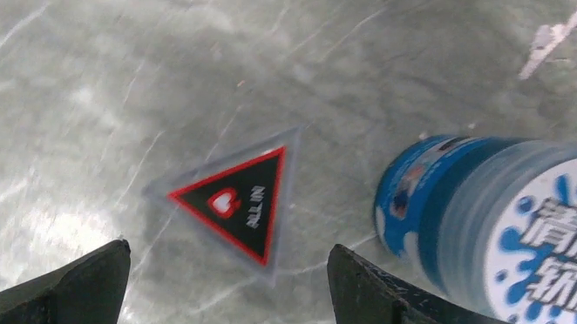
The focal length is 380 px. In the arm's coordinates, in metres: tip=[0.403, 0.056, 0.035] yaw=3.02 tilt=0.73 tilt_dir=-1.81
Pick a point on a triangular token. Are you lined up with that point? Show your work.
Triangular token: at (231, 195)
Where the gripper would land, going straight down: (224, 240)
Error right in the picture ≈ 0.003 m
Error up in the picture ≈ 0.019 m
Picture right, in the arm's axes = (cos(yaw), sin(yaw)) = (cos(3.02), sin(3.02)) = (-0.993, 0.121)
Picture up, in the arm's axes = (-sin(yaw), cos(yaw)) = (-0.121, -0.993)
Move = error right × picture right + error up × picture up = 0.003 × (-0.993, 0.121) + 0.019 × (-0.121, -0.993) = (-0.005, -0.019) m
New position = tip + move = (0.403, 0.056) + (-0.005, -0.019) = (0.398, 0.037) m
Length of the move = √((-0.005)² + (-0.019)²) = 0.01965 m
Lined up (within 0.02 m)? 0.01965 < 0.02, so yes
